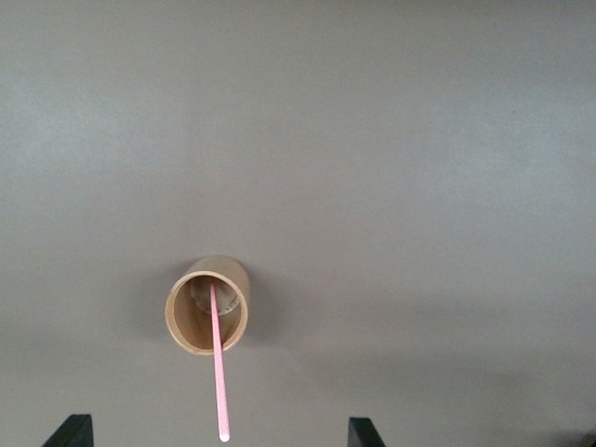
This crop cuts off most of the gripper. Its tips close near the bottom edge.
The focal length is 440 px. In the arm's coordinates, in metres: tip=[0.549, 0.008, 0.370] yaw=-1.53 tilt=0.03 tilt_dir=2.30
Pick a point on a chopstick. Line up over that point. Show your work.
Chopstick: at (219, 369)
Where the gripper would land: (246, 291)
Gap right in the picture ≈ -0.023 m
Gap up in the picture ≈ -0.060 m
Picture right, in the arm's axes = (cos(yaw), sin(yaw)) = (cos(-1.53), sin(-1.53)) = (0.041, -0.999)
Picture up, in the arm's axes = (-sin(yaw), cos(yaw)) = (0.999, 0.041)
Move = gap right × picture right + gap up × picture up = -0.023 × (0.041, -0.999) + (-0.060) × (0.999, 0.041) = (-0.061, 0.021) m
Target = tip + move = (0.549, 0.008) + (-0.061, 0.021) = (0.488, 0.029) m
Length of the move = √((-0.061)² + 0.021²) = 0.065 m
Lined up before moving (within 0.02 m)? 0.065 ≥ 0.02, so no
